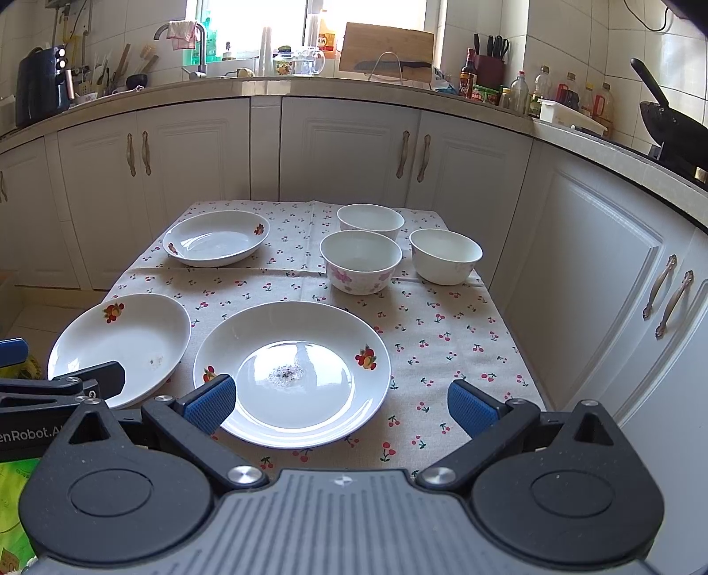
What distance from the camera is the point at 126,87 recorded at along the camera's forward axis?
3.162 feet

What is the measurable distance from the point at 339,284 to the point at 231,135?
67.0 cm

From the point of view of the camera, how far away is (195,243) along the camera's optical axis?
514mm

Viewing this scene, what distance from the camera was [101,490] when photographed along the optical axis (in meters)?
0.040

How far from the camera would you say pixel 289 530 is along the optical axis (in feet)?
0.137

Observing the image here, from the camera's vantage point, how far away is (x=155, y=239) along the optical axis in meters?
0.979

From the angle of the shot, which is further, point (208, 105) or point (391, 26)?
point (391, 26)

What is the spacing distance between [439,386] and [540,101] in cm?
107.4

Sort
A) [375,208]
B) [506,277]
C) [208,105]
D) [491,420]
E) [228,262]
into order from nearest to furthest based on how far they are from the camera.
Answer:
[491,420], [228,262], [375,208], [208,105], [506,277]

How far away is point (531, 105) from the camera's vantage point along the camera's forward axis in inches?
35.24

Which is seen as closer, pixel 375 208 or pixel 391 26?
pixel 375 208

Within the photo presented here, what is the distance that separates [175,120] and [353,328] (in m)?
0.849

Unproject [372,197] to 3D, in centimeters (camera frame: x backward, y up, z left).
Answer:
(-93.9, 31.4, -8.5)

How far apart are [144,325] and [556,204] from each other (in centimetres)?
96.1

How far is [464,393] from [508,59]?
1.432 m

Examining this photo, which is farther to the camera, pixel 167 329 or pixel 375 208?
pixel 375 208

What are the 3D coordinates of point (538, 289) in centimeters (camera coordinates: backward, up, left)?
(-84.0, 4.1, -56.7)

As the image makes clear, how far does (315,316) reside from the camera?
355 millimetres

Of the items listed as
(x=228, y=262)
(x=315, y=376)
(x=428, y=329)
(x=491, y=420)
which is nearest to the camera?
(x=491, y=420)

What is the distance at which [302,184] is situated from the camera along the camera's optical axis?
0.907 m

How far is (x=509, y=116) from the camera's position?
0.725 metres

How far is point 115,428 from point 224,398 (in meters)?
0.054

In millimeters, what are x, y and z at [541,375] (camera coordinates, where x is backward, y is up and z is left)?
(-794, -201, -558)
